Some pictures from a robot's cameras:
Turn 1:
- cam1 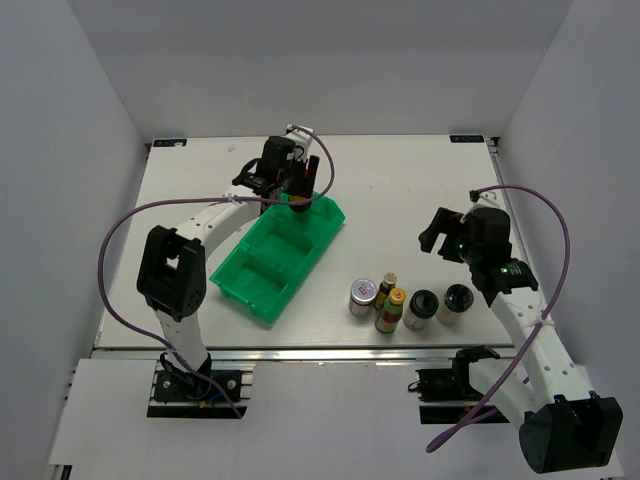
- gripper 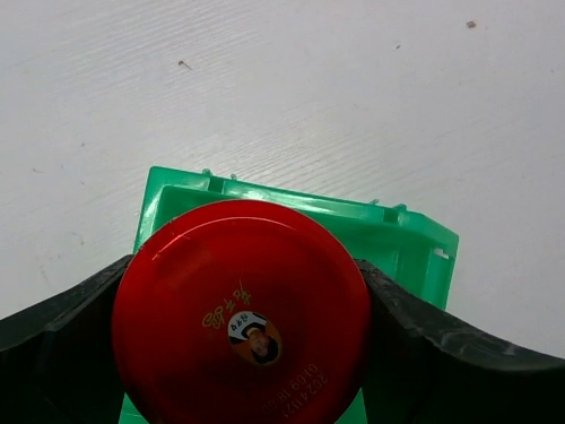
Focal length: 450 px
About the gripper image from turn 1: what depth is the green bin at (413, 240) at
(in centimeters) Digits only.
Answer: 24.9
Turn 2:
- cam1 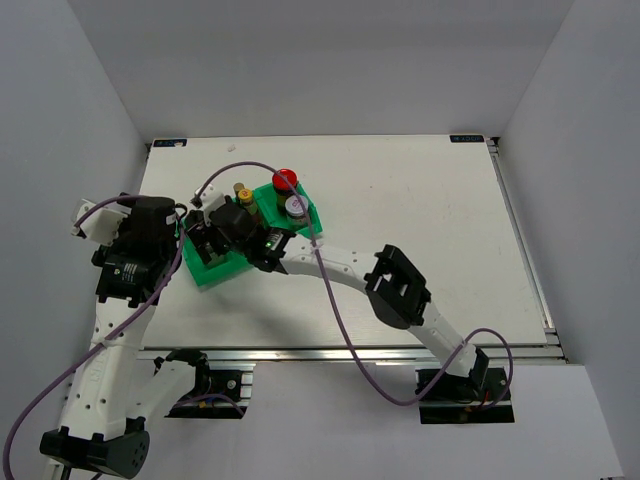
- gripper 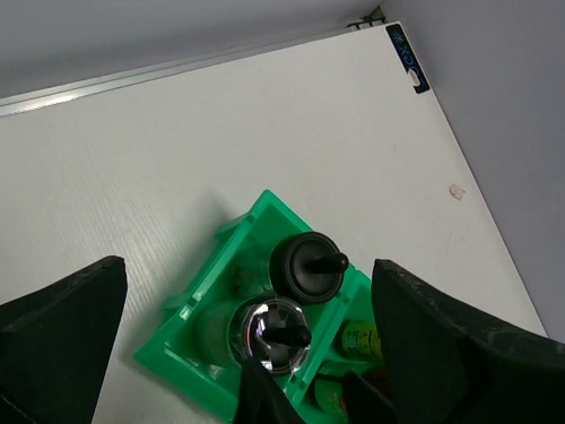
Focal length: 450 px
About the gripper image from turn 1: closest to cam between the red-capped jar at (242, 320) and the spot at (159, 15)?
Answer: red-capped jar at (242, 320)
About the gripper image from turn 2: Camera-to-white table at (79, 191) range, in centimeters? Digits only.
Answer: 39.6
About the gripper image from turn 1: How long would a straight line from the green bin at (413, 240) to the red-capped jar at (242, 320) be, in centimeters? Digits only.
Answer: 16.4
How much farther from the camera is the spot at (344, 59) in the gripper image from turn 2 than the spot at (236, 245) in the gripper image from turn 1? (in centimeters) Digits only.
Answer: 49.7
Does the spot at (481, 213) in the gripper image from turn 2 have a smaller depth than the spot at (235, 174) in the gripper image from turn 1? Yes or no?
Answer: no
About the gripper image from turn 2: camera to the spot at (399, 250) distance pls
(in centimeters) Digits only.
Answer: 57.4
